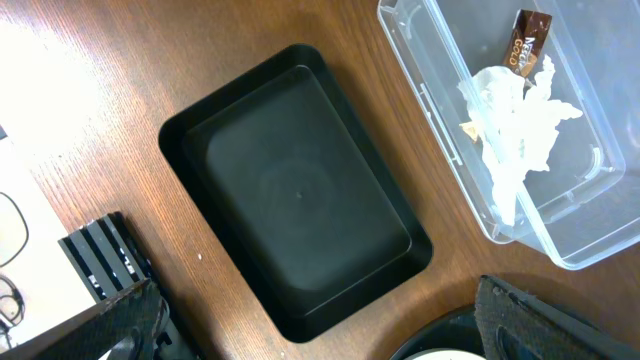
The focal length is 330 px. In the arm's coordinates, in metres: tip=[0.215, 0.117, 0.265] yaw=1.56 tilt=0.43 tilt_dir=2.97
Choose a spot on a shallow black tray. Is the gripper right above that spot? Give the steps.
Shallow black tray: pixel (270, 151)
Spot straight below the gripper: (301, 202)
Gap right in the picture ≈ -0.036 m
Gap up in the picture ≈ 0.058 m
Picture right, in the arm's axes = (cos(yaw), sin(yaw)) = (cos(1.56), sin(1.56)) = (0.011, 1.000)
Picture up, in the arm's axes = (-sin(yaw), cos(yaw)) = (-1.000, 0.011)
Move = gap right × picture right + gap up × picture up = -0.036 × (0.011, 1.000) + 0.058 × (-1.000, 0.011) = (-0.058, -0.035) m
Goal = tip + move = (0.215, 0.117) + (-0.058, -0.035) = (0.157, 0.082) m
Length of the move = √((-0.058)² + (-0.035)²) = 0.068 m
Lined up (within 0.02 m)? 0.068 ≥ 0.02, so no
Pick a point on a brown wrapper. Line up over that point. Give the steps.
Brown wrapper: pixel (532, 24)
Spot straight below the gripper: (301, 202)
Gap right in the picture ≈ 0.251 m
Gap up in the picture ≈ 0.202 m
Picture right, in the arm's axes = (cos(yaw), sin(yaw)) = (cos(1.56), sin(1.56)) = (0.011, 1.000)
Picture up, in the arm's axes = (-sin(yaw), cos(yaw)) = (-1.000, 0.011)
Move = gap right × picture right + gap up × picture up = 0.251 × (0.011, 1.000) + 0.202 × (-1.000, 0.011) = (-0.199, 0.253) m
Goal = tip + move = (0.215, 0.117) + (-0.199, 0.253) = (0.016, 0.370) m
Length of the move = √((-0.199)² + 0.253²) = 0.322 m
Lined up to begin with (within 0.02 m)? 0.322 ≥ 0.02, so no
